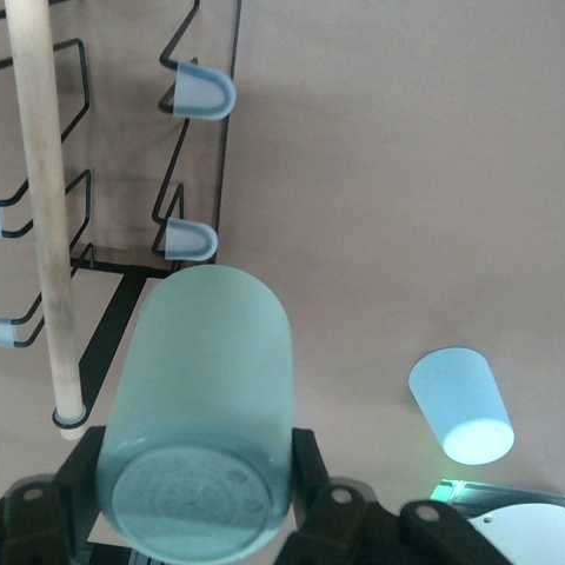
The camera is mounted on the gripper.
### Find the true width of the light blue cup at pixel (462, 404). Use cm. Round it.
7 cm wide.

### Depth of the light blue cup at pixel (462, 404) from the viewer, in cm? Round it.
The depth is 39 cm.

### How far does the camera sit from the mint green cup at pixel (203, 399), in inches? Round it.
Roughly 5 in from the viewpoint.

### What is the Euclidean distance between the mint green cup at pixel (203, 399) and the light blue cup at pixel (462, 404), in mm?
About 333 mm apart.

